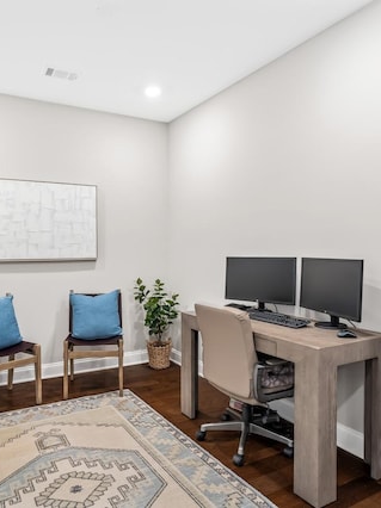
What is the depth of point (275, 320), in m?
2.633
